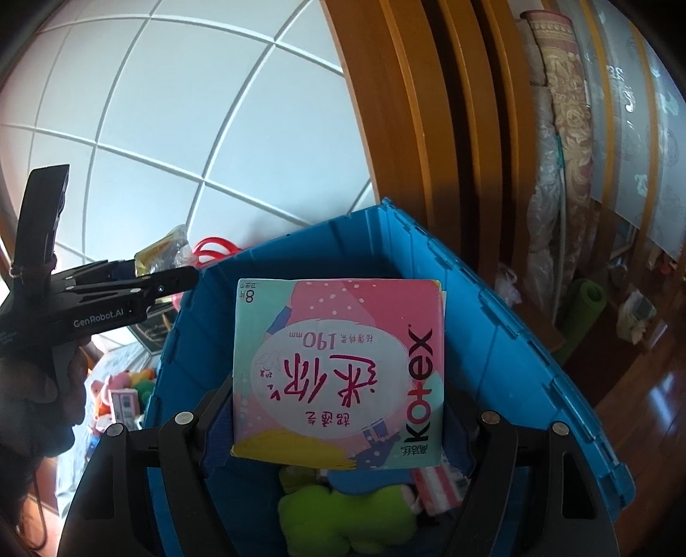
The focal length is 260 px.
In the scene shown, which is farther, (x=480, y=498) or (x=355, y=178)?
(x=355, y=178)

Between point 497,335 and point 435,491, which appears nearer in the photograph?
point 497,335

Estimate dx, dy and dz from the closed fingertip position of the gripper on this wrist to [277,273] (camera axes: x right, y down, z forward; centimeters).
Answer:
(-12.3, -7.9, 39.2)

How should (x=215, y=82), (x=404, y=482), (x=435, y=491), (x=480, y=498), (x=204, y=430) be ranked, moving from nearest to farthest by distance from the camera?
(x=480, y=498), (x=204, y=430), (x=435, y=491), (x=404, y=482), (x=215, y=82)

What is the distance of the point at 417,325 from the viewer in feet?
0.298

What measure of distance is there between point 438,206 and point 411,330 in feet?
1.975

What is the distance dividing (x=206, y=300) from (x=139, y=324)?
0.485 m

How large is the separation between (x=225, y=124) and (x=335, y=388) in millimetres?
713

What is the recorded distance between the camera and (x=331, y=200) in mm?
716

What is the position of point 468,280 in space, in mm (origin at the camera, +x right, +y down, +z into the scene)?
(140, -15, 261)

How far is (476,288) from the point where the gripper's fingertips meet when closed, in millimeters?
191

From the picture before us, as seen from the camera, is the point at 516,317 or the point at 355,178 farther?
the point at 355,178

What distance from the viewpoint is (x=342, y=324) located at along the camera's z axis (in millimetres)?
91

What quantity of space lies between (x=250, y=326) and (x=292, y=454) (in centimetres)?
4.9

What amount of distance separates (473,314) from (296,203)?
586 millimetres

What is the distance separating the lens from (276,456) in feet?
0.267

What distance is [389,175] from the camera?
0.580 metres

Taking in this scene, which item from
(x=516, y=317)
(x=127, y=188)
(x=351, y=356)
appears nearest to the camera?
(x=351, y=356)

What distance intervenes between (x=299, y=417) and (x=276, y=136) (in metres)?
0.686

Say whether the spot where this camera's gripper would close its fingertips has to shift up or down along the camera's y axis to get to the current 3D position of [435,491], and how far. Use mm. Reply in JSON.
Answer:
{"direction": "down", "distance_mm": 225}

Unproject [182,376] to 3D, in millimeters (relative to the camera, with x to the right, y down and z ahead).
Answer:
(-211, 112, 302)

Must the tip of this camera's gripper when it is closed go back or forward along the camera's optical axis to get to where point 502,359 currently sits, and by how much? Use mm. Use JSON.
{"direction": "forward", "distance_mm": 91}

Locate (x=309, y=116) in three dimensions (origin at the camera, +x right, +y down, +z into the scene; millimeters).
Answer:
(-72, -453, 562)

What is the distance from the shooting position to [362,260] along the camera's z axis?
543mm

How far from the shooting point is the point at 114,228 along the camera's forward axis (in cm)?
62.2

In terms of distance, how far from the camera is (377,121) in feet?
1.632

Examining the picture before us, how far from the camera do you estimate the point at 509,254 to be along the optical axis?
0.732 meters
